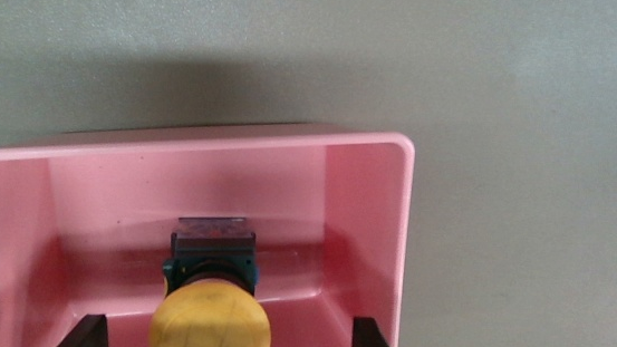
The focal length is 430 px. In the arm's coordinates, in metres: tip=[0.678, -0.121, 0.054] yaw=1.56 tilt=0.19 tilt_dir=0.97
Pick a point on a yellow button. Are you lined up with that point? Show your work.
Yellow button: pixel (210, 340)
Going straight down, the gripper lands at: (234, 329)
Gap right in the image: about -0.010 m
Gap up in the image: about 0.014 m (measured parallel to the ground, though from here the point appears below the landing spot)
Image right, in the arm's axes = (cos(yaw), sin(yaw)) = (cos(1.56), sin(1.56)) = (0.011, 1.000)
Image up, in the arm's axes = (-sin(yaw), cos(yaw)) = (-1.000, 0.011)
Move = gap right * image right + gap up * image up = -0.010 * (0.011, 1.000) + 0.014 * (-1.000, 0.011) = (-0.014, -0.010) m
Target = tip + move = (0.678, -0.121) + (-0.014, -0.010) = (0.664, -0.131) m
Length of the move = sqrt((-0.014)^2 + (-0.010)^2) = 0.017 m
Lined up (within 0.02 m)? 0.017 < 0.02, so yes
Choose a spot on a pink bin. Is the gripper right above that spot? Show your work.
Pink bin: pixel (383, 227)
Going straight down, the gripper lands at: (234, 329)
Gap right in the image: about 0.057 m
Gap up in the image: about 0.038 m
Image right, in the arm's axes = (cos(yaw), sin(yaw)) = (cos(1.56), sin(1.56)) = (0.011, 1.000)
Image up, in the arm's axes = (-sin(yaw), cos(yaw)) = (-1.000, 0.011)
Move = gap right * image right + gap up * image up = 0.057 * (0.011, 1.000) + 0.038 * (-1.000, 0.011) = (-0.037, 0.057) m
Target = tip + move = (0.678, -0.121) + (-0.037, 0.057) = (0.641, -0.064) m
Length of the move = sqrt((-0.037)^2 + 0.057^2) = 0.068 m
Lined up (within 0.02 m)? 0.068 >= 0.02, so no
